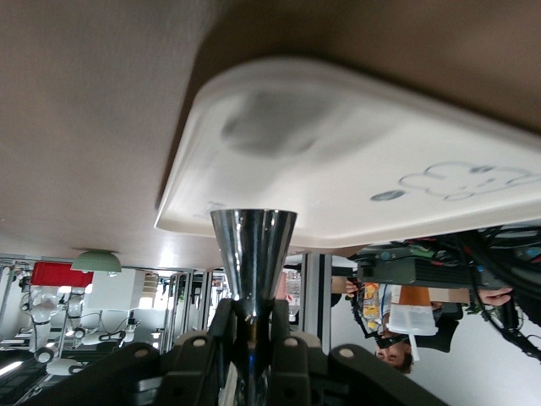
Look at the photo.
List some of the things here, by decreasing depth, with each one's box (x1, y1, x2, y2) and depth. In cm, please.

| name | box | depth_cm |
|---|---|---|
| black electronic device | [352, 246, 506, 289] | 51.6 |
| white plastic tray | [156, 58, 541, 248] | 16.2 |

